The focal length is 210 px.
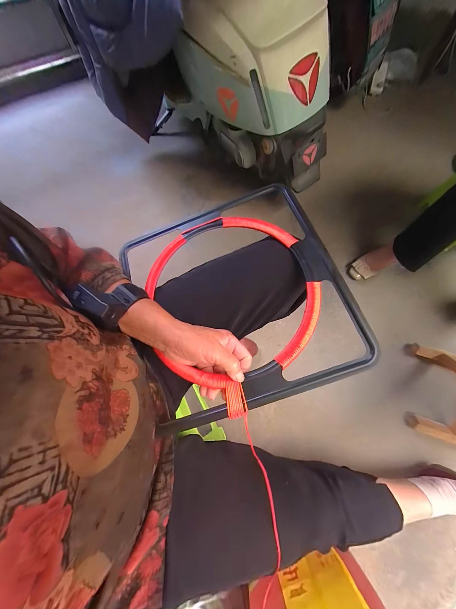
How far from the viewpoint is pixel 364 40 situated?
35.63 inches

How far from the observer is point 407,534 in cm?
54.2

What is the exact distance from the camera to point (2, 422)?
0.137m

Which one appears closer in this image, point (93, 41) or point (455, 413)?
point (455, 413)

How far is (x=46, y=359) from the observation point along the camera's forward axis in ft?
0.548

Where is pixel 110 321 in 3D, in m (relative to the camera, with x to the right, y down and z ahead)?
(-0.139, 0.020, 0.243)

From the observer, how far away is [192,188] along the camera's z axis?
4.019ft

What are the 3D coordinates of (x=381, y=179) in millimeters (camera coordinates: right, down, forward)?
(806, -653, 1076)

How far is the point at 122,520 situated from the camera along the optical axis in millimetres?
204

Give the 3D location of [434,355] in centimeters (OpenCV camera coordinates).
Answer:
(67.1, 16.7, 66.9)

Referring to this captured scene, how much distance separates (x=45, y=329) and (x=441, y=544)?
0.965 metres

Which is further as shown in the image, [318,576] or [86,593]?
[318,576]

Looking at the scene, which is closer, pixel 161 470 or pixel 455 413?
pixel 161 470

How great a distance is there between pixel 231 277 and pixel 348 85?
1.486 meters

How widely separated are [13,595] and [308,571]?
52.5 cm

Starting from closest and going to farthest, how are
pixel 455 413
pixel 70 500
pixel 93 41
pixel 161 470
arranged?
pixel 70 500 → pixel 161 470 → pixel 455 413 → pixel 93 41

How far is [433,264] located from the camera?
831 millimetres

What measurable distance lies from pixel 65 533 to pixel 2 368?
0.131 meters

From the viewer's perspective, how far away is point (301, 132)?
25.06 inches

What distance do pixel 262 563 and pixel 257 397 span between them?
0.242 meters

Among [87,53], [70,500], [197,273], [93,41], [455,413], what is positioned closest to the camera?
[70,500]

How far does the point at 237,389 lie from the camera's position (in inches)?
10.79

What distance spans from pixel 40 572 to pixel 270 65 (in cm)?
86.4
